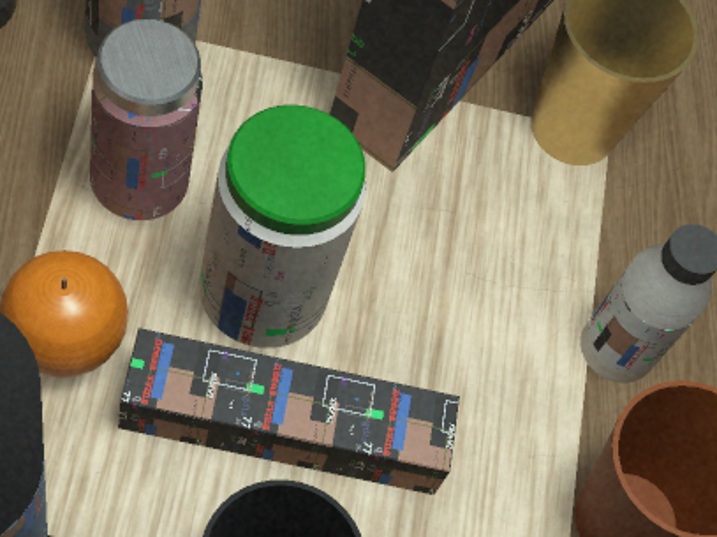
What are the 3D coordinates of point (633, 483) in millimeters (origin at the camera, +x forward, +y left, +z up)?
(865, -159, -125)

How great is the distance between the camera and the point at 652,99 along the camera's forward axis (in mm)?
893

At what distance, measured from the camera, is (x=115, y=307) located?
0.801m

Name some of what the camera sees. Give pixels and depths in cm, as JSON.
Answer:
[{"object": "cup", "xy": [622, 41], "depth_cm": 94.1}]

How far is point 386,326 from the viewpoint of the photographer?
886 mm

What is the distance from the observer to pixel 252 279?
2.584 feet

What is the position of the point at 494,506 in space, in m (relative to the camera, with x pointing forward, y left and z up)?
(0.845, -0.077, -0.136)

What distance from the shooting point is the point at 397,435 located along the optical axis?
0.810 meters

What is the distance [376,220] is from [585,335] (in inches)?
5.72

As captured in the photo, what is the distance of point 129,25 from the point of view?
798mm

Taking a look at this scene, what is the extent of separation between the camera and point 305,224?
0.737 m

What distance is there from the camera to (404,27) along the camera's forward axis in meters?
0.828
